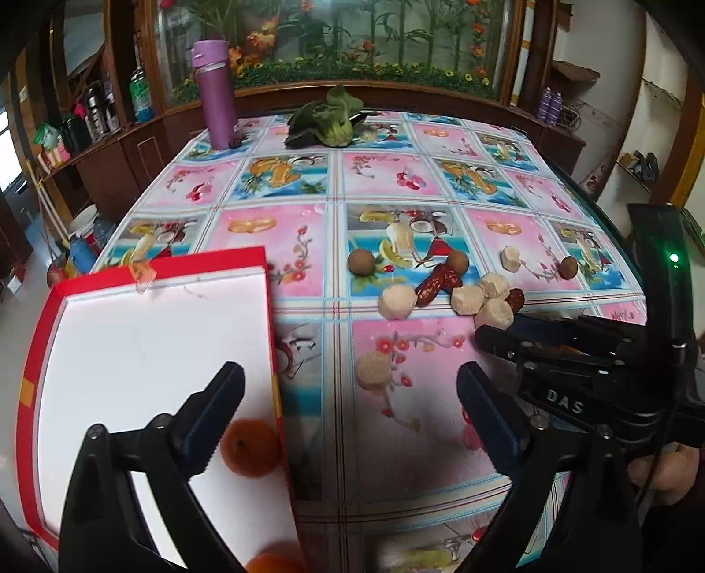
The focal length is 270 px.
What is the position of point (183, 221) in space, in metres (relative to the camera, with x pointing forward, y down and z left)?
(0.278, -0.085, 0.203)

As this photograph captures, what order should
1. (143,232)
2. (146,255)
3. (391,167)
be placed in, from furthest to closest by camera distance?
1. (391,167)
2. (143,232)
3. (146,255)

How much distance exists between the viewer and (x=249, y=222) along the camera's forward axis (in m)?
0.272

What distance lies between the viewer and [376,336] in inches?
7.62

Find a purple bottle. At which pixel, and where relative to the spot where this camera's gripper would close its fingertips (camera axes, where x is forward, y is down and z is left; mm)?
(215, 95), offset (201, -368, 230)

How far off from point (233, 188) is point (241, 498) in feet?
1.120

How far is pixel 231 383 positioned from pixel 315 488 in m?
0.091

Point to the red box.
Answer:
(40, 353)

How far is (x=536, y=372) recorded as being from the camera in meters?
0.104

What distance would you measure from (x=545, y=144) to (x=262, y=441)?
167.9 centimetres

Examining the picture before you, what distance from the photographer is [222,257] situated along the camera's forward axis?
0.205 metres

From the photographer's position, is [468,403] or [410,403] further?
[410,403]

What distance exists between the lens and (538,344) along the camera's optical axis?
0.427ft

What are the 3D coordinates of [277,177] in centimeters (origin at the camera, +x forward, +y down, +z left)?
(33.2, -15.1, 9.6)

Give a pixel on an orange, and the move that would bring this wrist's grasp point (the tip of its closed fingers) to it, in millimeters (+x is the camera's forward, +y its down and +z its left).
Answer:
[252,448], offset (-20, 42, 47)

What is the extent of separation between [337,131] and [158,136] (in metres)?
1.234

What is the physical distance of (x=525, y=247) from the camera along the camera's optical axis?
0.265 metres

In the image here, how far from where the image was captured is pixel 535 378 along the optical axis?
0.337 ft

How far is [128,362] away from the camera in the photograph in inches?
6.11

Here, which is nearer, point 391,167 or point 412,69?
point 391,167
